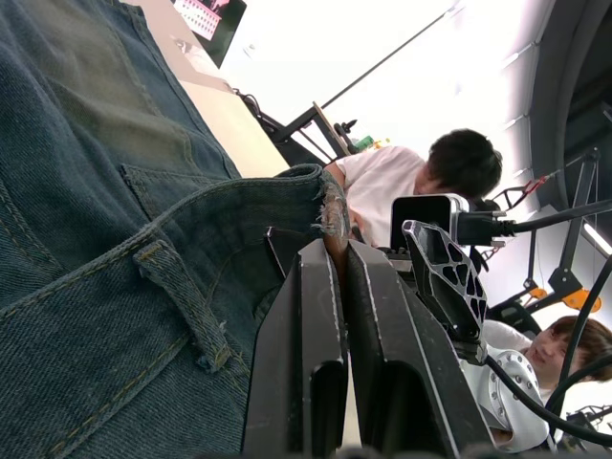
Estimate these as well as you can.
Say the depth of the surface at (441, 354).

~62 mm.

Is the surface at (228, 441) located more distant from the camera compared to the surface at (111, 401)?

Yes.

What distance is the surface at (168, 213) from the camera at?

~163 mm.

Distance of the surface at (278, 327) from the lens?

~66 mm.

